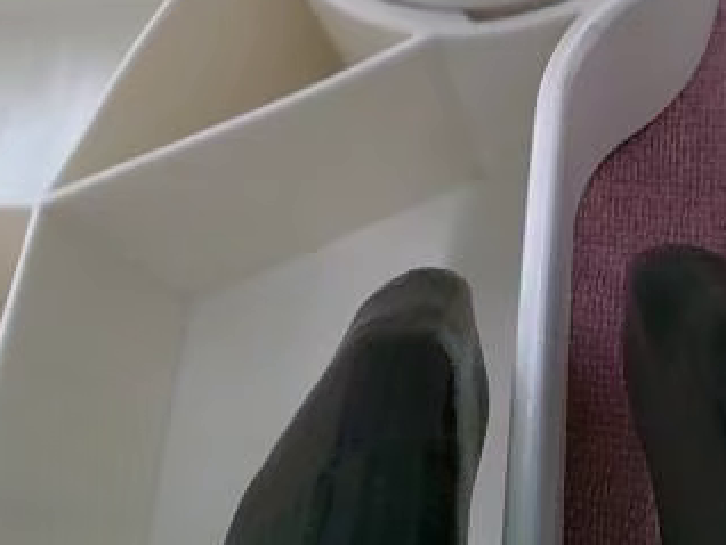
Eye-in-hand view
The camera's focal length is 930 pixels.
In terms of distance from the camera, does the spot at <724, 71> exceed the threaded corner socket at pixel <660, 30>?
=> Yes.
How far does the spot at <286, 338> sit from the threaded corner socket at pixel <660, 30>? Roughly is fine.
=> It's about 8 centimetres.
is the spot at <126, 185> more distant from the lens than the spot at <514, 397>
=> Yes.
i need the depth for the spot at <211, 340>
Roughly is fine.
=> About 16 centimetres.
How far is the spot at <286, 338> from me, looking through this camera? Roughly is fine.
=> Close to 15 centimetres.
